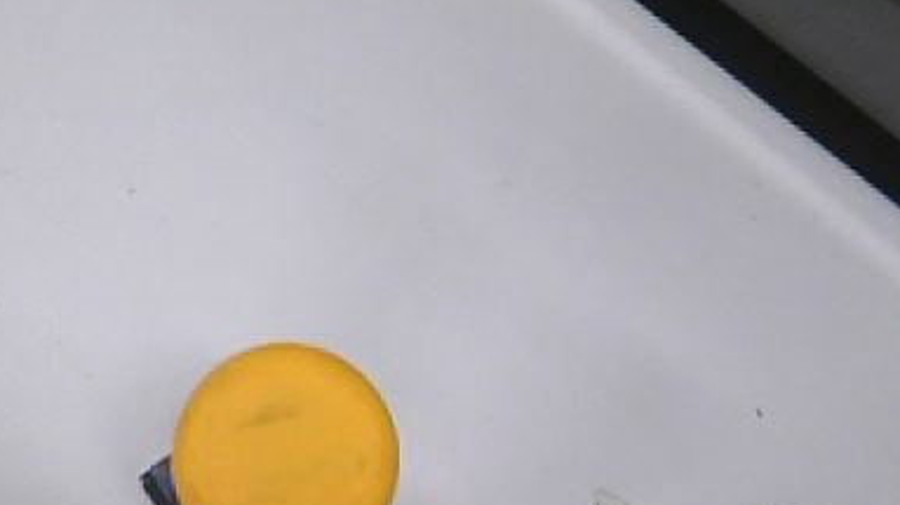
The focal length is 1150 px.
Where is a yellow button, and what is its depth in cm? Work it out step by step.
Position in the image: (285, 442)
Edges: (172, 458), (398, 458)
Apparent size = 398 − 172 = 226 px
True size ≈ 3.7 cm
Distance from the camera = focal length × true size ÷ apparent size = 1150 × 3.7 ÷ 226 = 18.8 cm
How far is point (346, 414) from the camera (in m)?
0.193
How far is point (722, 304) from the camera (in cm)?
29.5
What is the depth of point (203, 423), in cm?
18.8
